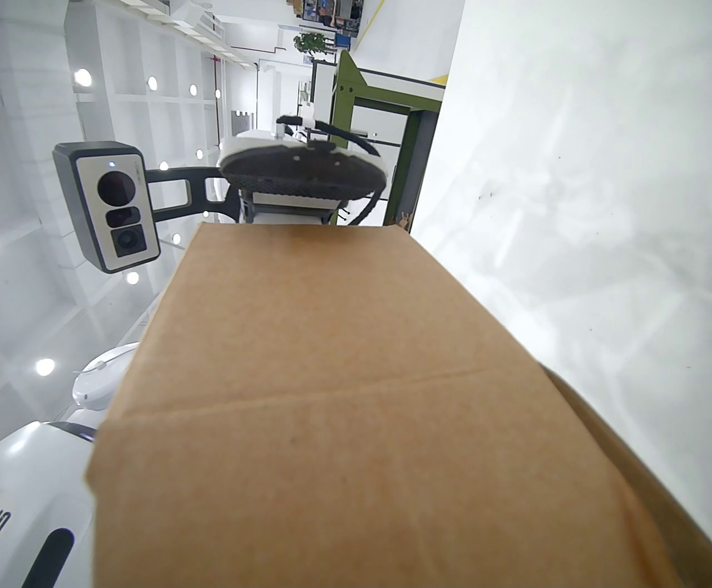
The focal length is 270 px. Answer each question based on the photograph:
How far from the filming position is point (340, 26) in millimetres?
3994

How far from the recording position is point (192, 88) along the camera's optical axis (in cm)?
530.5

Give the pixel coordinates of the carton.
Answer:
[334, 390]

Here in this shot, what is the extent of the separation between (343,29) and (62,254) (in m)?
5.416

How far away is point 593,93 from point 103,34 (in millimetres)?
5893

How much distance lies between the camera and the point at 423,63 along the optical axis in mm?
1786

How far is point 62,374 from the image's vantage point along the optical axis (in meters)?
3.474

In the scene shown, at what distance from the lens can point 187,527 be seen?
4.1 cm

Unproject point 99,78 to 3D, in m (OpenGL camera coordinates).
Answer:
(-3.611, 2.979, -3.468)

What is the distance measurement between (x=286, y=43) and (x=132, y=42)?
109.06 inches

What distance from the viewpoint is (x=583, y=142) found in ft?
0.659

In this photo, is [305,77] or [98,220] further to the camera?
[305,77]

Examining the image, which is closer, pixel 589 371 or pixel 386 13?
pixel 589 371

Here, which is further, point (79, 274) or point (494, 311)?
point (79, 274)

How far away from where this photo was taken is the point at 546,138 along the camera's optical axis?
0.237 m

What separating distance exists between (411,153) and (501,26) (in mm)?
737

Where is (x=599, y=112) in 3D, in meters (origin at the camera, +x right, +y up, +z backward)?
(0.199, 0.134, -0.186)

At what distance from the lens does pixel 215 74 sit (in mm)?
5811
